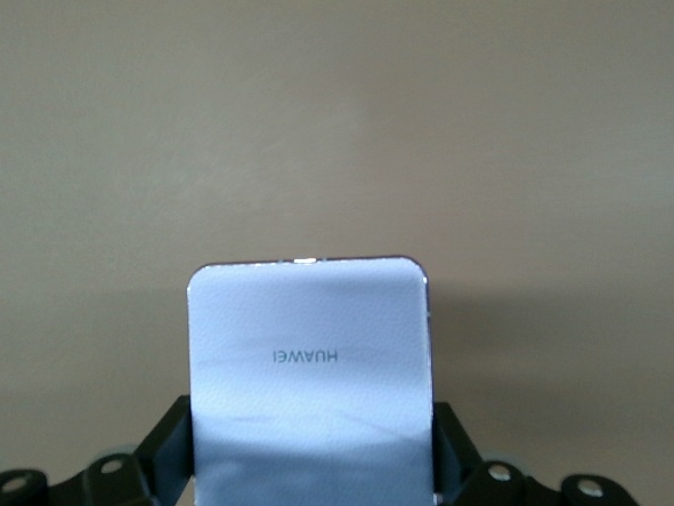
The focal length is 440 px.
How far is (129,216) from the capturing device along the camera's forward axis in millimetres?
246

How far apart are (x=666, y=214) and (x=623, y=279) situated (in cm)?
4.6

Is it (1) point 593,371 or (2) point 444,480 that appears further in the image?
(1) point 593,371

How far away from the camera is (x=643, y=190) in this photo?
249 mm

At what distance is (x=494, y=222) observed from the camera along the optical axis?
0.25 meters

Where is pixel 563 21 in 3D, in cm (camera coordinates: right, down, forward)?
(12.9, -13.2, 24.6)

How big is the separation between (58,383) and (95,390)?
0.02 meters

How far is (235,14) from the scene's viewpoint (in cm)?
24.5

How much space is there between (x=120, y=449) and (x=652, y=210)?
1.084 ft

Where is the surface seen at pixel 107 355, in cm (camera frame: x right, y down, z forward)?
(-12.7, 5.7, 24.7)

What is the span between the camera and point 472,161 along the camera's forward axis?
0.813 ft

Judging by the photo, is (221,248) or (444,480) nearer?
(444,480)

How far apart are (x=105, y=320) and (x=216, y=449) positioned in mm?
144

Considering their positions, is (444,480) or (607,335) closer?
(444,480)

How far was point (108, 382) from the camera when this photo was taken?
9.74 inches

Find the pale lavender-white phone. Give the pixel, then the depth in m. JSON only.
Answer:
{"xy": [309, 372], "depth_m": 0.138}

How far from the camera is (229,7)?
0.24 meters

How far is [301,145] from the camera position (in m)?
0.25
